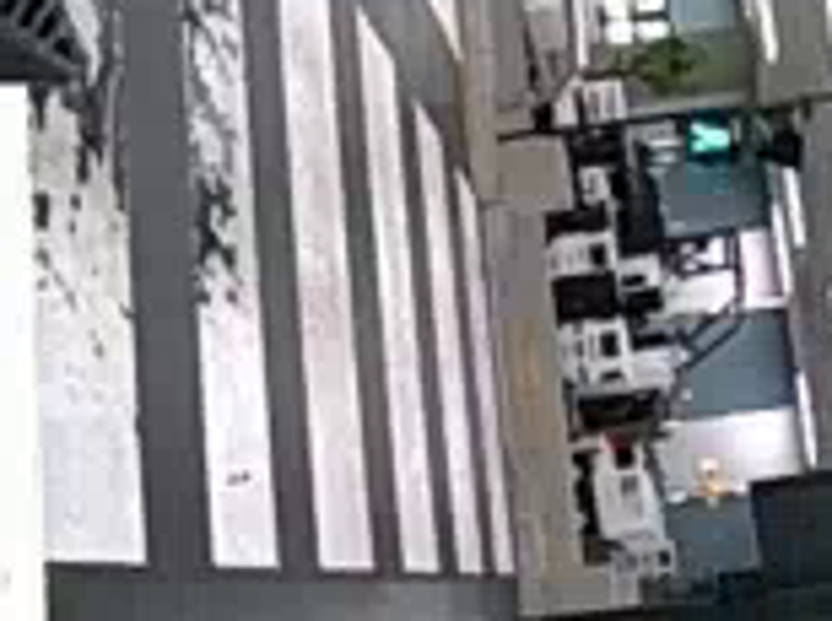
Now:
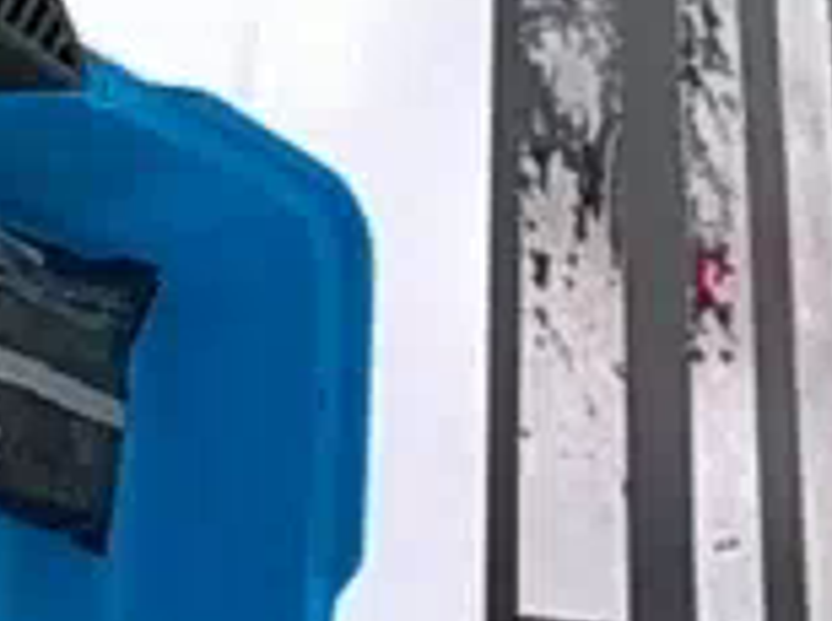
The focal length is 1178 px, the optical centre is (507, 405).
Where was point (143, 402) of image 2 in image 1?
out of view
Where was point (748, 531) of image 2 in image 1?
[258, 465]
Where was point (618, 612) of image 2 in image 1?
[135, 550]
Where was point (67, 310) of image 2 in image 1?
out of view
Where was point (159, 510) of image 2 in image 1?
out of view
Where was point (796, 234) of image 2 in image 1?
[299, 178]
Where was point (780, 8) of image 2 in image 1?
out of view
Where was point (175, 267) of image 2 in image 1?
out of view
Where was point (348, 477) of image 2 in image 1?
out of view
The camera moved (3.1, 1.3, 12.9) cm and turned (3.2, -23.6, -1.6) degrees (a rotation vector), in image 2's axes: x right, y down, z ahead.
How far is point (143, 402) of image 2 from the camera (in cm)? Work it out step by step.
In image 1: out of view, so can't triangulate
Estimated depth ≈ 35.9 cm
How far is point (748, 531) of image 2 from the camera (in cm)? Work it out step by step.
In image 1: (258, 465)
Lens distortion: small
Corrected for the turn = (258, 465) rotated by (-3.2, 23.6, 1.6) degrees = (748, 532)
Parallax in y = 532 - 531 = 1 px, too small to triangulate
Estimated depth ≈ 291.2 cm
